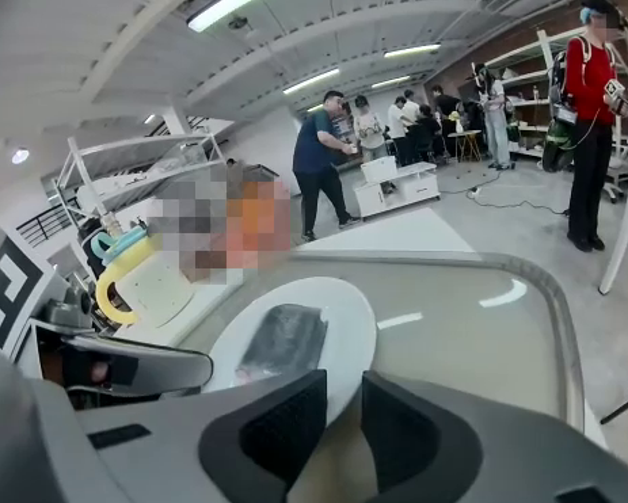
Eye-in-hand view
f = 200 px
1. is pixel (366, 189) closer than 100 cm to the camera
No.
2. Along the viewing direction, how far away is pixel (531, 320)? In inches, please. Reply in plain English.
The estimated depth of pixel (531, 320) from the camera is 4.9 in.
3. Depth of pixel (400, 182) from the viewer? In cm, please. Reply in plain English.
Pixel (400, 182) is at a depth of 227.0 cm.
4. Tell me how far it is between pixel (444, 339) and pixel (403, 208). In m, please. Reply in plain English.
The distance from pixel (444, 339) to pixel (403, 208) is 2.559 m.
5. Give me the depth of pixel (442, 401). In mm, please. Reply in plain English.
Along the camera's viewing axis, pixel (442, 401) is 56 mm out.
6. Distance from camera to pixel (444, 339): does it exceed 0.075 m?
Yes.
